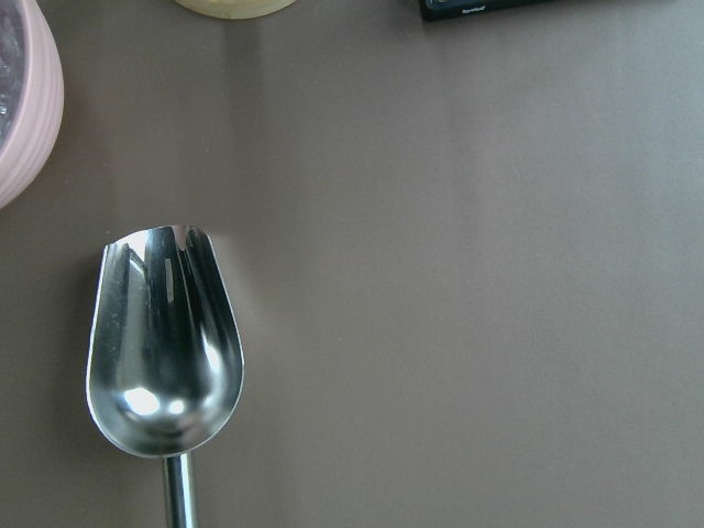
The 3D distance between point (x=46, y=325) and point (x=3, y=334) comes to 3.0cm.
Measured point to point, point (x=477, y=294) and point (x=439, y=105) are 13.4cm apart.
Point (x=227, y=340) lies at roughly 32.2cm from the camera.
